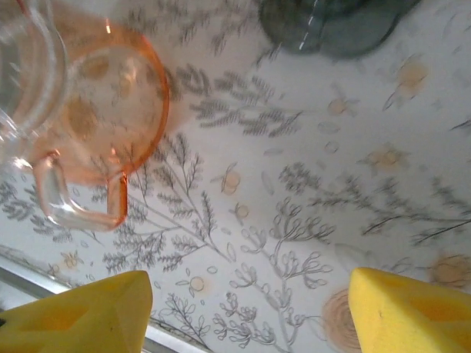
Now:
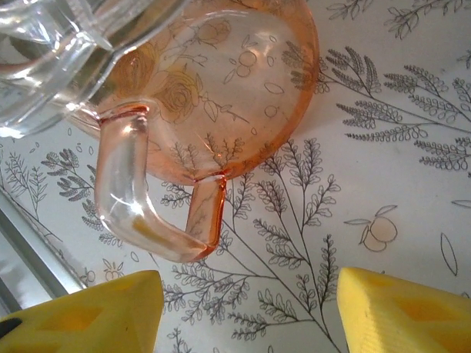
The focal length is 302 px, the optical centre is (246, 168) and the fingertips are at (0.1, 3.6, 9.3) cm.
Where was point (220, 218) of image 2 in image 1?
[127, 200]
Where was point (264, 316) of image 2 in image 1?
[178, 252]
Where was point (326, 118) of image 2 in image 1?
[186, 117]
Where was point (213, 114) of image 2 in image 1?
[111, 129]
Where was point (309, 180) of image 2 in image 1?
[184, 159]
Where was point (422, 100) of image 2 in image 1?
[237, 93]
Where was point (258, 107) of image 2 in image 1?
[140, 117]
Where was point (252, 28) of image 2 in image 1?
[122, 59]
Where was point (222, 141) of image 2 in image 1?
[122, 146]
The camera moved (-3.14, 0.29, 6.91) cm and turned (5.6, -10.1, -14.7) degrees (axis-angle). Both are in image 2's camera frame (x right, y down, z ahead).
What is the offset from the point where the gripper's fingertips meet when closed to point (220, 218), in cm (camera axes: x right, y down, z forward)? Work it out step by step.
Same point in image 1: (127, 200)
Lens distortion: small
With the camera's turn undone = (127, 200) rotated by (-5.6, 10.1, 14.7) degrees = (176, 204)
Shift in x = 176 - 220 = -44 px
Pixels from centre = 176 - 246 = -70 px
Depth = (focal length · move right - pixels from centre · move ahead) / shift = (302 · (-3.14) - (-70) · 6.91) / (-44) = (-948.28 - (-483.7)) / (-44) = -464.58 / (-44) = 10.6 cm
Right of the camera = (x - centre x) · depth / focal length = (220 - 246) · 10.6 / 302 = -0.9 cm
Down from the camera = (y - centre y) · depth / focal length = (218 - 168) · 10.6 / 302 = 1.8 cm
Offset = (right, down, depth) - fingertips = (-0.9, 1.8, 10.6) - (0.1, 3.6, 9.3) = (-1.0, -1.8, 1.3) cm
If I closed now, would that point be between the fingertips? no
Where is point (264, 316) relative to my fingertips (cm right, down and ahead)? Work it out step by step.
Same point in image 1: (178, 252)
Lens distortion: small
With the camera's turn undone = (178, 252) rotated by (-5.6, 10.1, 14.7) degrees = (208, 268)
Shift in x = 208 - 264 = -56 px
Pixels from centre = 208 - 246 = -38 px
Depth = (focal length · move right - pixels from centre · move ahead) / shift = (302 · (-3.14) - (-38) · 6.91) / (-56) = (-948.28 - (-262.58)) / (-56) = -685.7 / (-56) = 12.2 cm
Right of the camera = (x - centre x) · depth / focal length = (264 - 246) · 12.2 / 302 = 0.7 cm
Down from the camera = (y - centre y) · depth / focal length = (316 - 168) · 12.2 / 302 = 6.0 cm
Offset = (right, down, depth) - fingertips = (0.7, 6.0, 12.2) - (0.1, 3.6, 9.3) = (0.6, 2.4, 2.9) cm
If I closed now, would that point be between the fingertips? no
